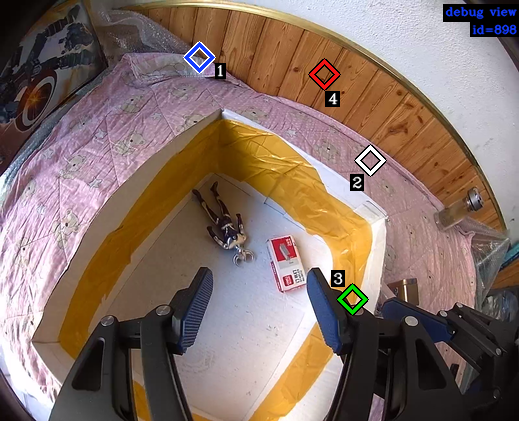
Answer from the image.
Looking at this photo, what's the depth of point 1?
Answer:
369 mm
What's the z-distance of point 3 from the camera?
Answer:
171 mm
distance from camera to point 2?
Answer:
441 mm
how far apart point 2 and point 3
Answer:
404 mm
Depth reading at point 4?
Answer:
356 mm
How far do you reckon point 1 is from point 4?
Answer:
316 mm
